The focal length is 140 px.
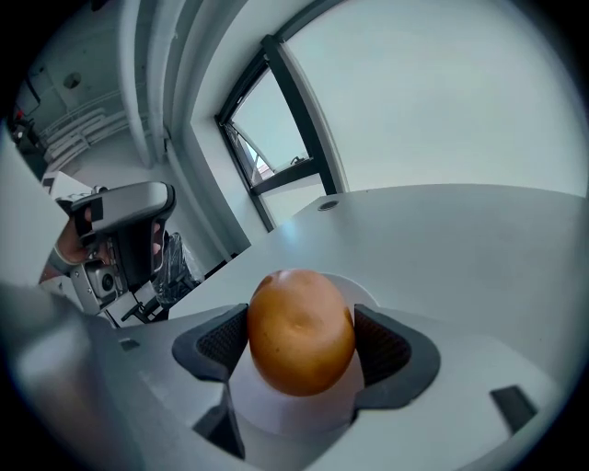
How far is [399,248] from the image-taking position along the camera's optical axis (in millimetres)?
160

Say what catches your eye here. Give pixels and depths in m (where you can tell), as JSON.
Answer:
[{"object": "round orange-brown food", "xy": [301, 330], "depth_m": 0.062}, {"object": "white plate", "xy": [285, 408]}]

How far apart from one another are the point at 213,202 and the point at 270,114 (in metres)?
1.317

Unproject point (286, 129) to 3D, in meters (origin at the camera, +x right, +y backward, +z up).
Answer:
(-0.066, -0.897, 0.789)

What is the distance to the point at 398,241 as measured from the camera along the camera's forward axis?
0.172 metres

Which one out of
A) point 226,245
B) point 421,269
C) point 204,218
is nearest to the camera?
point 421,269

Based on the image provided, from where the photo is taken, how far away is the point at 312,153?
29.30 inches

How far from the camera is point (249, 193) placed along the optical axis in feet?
4.628

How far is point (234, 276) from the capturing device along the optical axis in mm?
266

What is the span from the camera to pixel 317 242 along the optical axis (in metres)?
0.257

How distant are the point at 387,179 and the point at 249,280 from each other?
80.6 centimetres

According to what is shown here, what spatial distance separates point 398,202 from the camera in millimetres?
264

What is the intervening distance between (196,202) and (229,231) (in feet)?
1.938

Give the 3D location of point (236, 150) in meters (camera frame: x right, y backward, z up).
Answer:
(-0.598, -1.238, 0.862)

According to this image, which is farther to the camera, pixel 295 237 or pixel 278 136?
pixel 278 136

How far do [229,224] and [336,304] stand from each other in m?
1.798

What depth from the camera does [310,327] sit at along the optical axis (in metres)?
0.063

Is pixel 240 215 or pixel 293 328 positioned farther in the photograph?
pixel 240 215
